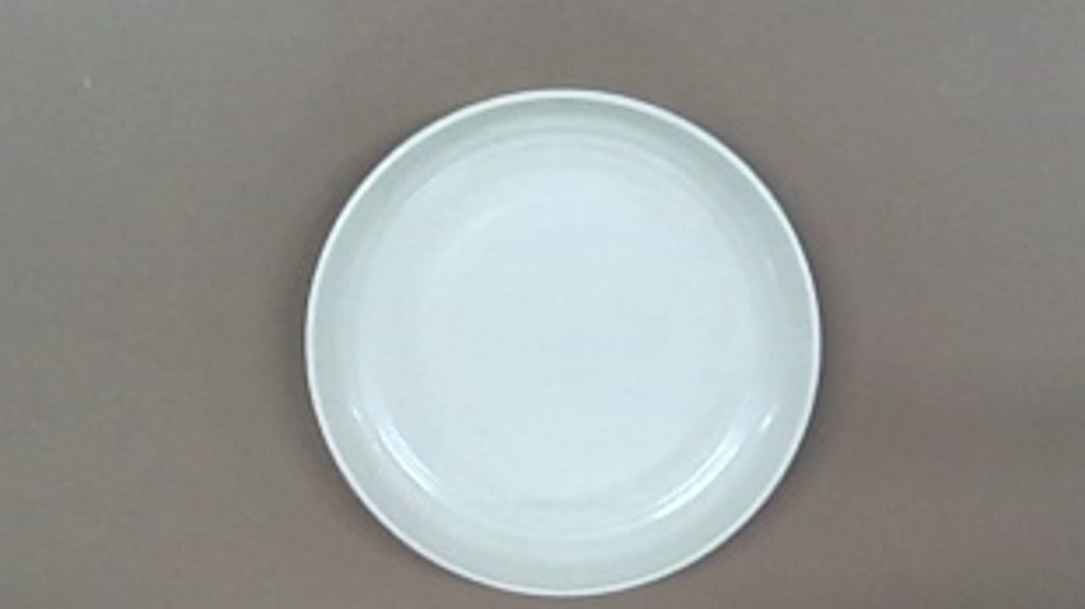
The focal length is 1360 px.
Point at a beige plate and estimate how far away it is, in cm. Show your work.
Position in the image: (565, 341)
Endpoints: (306, 344), (824, 344)
Size in the image = 824 − 306 = 518 px
True size ≈ 20.1 cm
Depth = focal length × true size / size in the image = 1360 × 20.1 / 518 = 52.8 cm
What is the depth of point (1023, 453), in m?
0.568
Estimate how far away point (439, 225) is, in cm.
52.9
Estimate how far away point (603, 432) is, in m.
0.556
